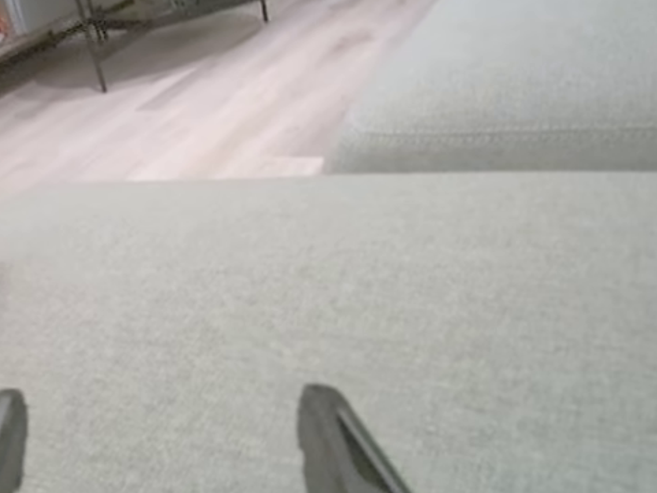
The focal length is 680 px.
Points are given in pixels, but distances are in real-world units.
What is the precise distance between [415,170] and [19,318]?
366mm

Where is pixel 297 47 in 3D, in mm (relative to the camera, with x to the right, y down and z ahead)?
(-107, -609, 2241)

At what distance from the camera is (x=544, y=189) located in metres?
0.40

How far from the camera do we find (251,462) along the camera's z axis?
0.745 feet

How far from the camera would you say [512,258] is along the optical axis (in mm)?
324

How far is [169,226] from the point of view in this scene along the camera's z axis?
0.41 m

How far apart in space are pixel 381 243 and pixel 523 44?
366 mm

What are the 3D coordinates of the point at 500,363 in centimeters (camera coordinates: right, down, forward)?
(5.9, 4.2, 25.9)

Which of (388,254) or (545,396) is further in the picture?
(388,254)

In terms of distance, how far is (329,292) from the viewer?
1.028ft

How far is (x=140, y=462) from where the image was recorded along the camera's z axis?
0.23m

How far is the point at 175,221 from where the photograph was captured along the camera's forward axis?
41.9 centimetres

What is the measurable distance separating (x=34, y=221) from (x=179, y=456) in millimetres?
294

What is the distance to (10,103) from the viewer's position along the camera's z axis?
7.557 feet

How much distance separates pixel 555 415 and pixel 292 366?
9.2cm

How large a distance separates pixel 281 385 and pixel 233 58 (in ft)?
7.01

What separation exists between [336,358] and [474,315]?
56mm

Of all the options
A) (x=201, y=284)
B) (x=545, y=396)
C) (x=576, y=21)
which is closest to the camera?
(x=545, y=396)

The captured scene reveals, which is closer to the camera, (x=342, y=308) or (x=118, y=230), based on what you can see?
(x=342, y=308)

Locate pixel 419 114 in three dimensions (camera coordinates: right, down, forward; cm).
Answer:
(7.0, -10.6, 61.5)

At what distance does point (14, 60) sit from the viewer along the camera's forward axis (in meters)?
2.92

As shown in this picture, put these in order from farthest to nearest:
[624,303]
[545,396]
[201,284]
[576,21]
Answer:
1. [576,21]
2. [201,284]
3. [624,303]
4. [545,396]
